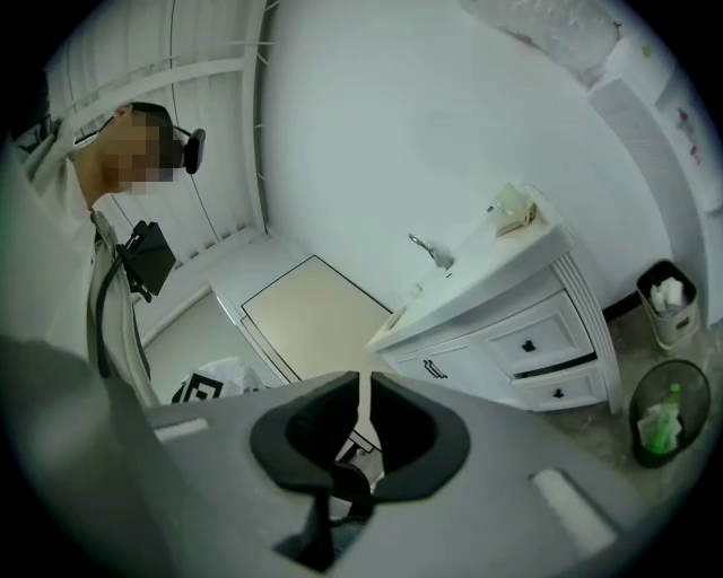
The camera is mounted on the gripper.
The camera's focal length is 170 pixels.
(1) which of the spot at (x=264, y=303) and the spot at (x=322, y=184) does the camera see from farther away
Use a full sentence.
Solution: Depth comparison of the spot at (x=264, y=303) and the spot at (x=322, y=184): the farther is the spot at (x=264, y=303).
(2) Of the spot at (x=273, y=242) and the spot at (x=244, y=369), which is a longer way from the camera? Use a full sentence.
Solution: Between the spot at (x=273, y=242) and the spot at (x=244, y=369), the one lying at greater depth is the spot at (x=273, y=242).
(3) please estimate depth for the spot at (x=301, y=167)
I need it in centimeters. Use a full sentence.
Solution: The spot at (x=301, y=167) appears at a camera distance of 113.1 cm.
